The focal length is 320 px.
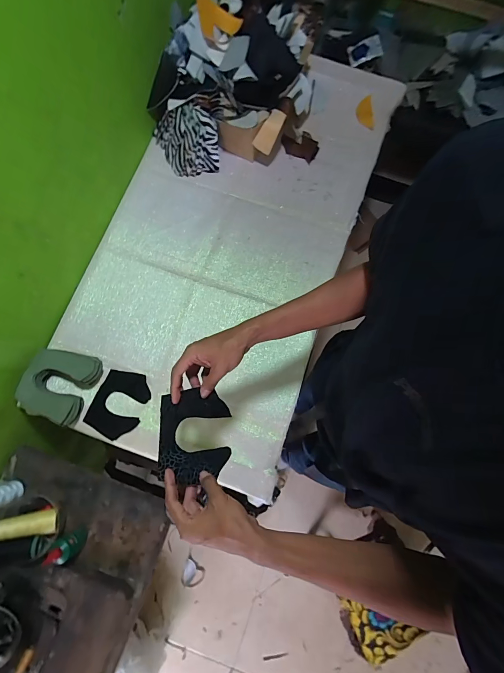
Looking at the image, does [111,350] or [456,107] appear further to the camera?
[456,107]

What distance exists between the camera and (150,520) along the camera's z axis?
715 millimetres

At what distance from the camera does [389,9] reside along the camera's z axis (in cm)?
103.3

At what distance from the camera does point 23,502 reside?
2.264ft

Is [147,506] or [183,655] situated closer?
[147,506]

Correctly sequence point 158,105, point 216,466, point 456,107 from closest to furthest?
point 216,466, point 158,105, point 456,107

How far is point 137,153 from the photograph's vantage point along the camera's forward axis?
0.876m

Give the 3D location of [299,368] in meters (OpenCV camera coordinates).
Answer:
(0.115, 0.077, 0.778)

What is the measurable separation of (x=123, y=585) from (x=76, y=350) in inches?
20.45

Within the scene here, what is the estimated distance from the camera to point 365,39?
0.992m

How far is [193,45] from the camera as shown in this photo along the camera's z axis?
735 mm

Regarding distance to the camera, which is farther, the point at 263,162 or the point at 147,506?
the point at 263,162

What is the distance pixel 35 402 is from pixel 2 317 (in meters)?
0.189

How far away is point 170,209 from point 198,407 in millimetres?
578

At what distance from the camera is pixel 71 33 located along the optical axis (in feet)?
1.928

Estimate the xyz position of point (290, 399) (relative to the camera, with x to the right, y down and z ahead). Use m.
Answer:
(0.093, 0.149, 0.766)

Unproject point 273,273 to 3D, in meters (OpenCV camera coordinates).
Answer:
(0.055, -0.163, 0.833)

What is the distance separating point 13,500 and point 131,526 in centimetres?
25.1

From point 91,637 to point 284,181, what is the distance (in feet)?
3.723

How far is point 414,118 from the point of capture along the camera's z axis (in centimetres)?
105.3

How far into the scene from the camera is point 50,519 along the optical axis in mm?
659

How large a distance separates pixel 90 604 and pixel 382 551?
611 mm

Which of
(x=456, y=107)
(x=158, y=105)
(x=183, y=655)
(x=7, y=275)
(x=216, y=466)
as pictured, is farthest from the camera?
(x=183, y=655)
